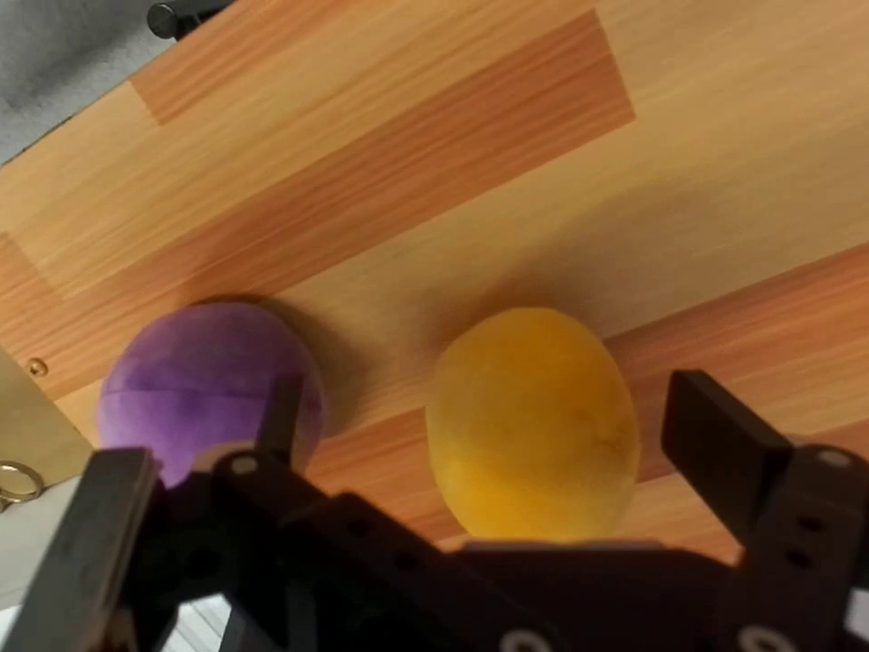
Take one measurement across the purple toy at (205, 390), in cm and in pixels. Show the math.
Real size ≈ 6.4 cm
Edge pixels: (96, 415), (314, 367)
Apparent size = √((314 - 96)² + (415 - 367)²) = 223 px
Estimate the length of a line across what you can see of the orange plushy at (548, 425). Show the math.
Real size ≈ 5.6 cm
Edge pixels: (426, 425), (638, 425)
Apparent size = 638 - 426 = 212 px
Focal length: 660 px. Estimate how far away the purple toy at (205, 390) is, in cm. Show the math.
Depth = focal length · real size / apparent size = 660 · 6.4 / 223 = 18.9 cm
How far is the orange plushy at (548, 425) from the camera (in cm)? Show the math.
Depth = focal length · real size / apparent size = 660 · 5.6 / 212 = 17.4 cm
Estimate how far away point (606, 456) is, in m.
0.17
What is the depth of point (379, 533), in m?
0.09
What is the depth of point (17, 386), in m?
0.38
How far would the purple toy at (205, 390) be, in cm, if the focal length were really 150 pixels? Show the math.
Depth = focal length · real size / apparent size = 150 · 6.4 / 223 = 4.3 cm
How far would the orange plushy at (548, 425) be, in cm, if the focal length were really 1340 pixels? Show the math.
Depth = focal length · real size / apparent size = 1340 · 5.6 / 212 = 35.4 cm
